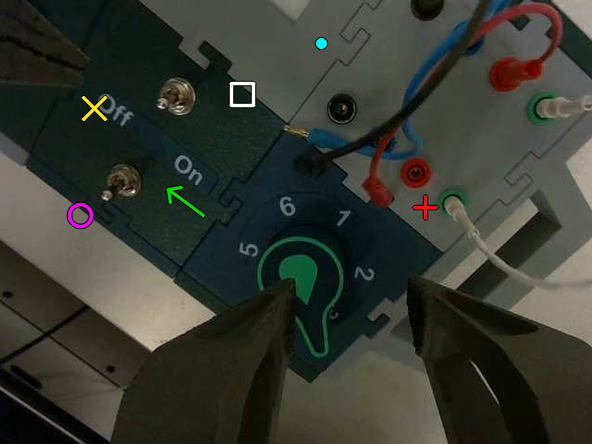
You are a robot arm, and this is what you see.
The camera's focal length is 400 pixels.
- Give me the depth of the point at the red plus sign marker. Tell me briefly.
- Estimated at 18.4 centimeters.
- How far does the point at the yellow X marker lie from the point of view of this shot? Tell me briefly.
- Close to 20.3 centimeters.
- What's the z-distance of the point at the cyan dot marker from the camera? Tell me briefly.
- The point at the cyan dot marker sits about 17.2 centimeters away.
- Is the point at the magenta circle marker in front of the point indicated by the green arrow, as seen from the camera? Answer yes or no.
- no
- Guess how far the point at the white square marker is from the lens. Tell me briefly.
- I'd estimate 18.6 centimeters.
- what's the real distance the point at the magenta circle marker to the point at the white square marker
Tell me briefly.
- Somewhere around 20.9 centimeters.
